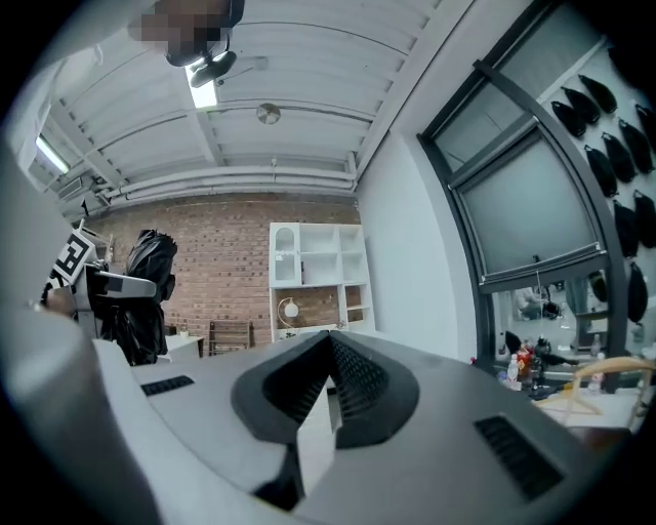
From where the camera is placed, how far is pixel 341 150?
184.4 cm

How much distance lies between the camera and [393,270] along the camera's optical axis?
146.1 cm

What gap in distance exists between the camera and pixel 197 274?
1.510 metres

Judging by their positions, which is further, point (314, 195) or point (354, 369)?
point (314, 195)

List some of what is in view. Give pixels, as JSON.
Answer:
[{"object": "umbrella", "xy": [152, 254]}]

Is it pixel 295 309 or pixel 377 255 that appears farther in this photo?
pixel 377 255

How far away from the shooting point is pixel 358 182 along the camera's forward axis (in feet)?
7.163

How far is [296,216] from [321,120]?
3.977ft

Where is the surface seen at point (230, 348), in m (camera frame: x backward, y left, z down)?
(-1.393, 1.118, 1.007)

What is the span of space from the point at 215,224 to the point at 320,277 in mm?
1522

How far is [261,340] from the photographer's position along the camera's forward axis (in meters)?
1.504

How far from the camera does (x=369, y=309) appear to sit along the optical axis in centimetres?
159.5

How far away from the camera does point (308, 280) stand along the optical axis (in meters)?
1.736

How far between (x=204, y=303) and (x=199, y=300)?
0.244ft

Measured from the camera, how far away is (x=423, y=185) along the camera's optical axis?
40.69 inches

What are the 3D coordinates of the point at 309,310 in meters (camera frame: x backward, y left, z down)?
(-1.725, 0.254, 0.611)

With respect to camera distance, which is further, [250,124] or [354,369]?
[250,124]

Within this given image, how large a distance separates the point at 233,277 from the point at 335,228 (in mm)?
1318
